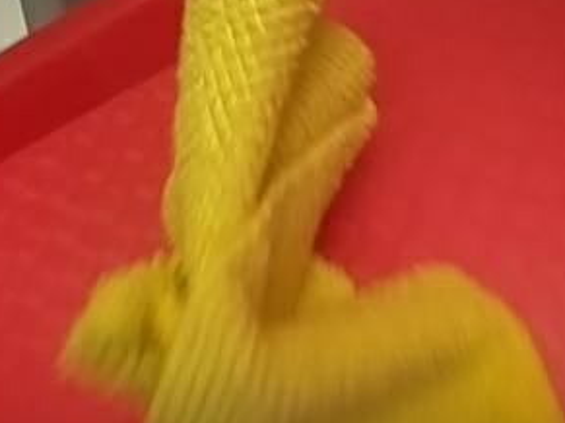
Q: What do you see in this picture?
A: A crumpled, ribbed yellow cloth is bunched up and hanging over a red surface with a raised edge.
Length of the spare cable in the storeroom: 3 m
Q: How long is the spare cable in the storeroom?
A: The spare cable in the storeroom is 3 m long.
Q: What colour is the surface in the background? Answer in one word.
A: Red
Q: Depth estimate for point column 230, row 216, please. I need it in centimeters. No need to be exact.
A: 12 centimetres
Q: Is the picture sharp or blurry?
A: It's blurry, as if something was moving.
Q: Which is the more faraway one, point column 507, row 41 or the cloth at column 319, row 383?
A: Point column 507, row 41
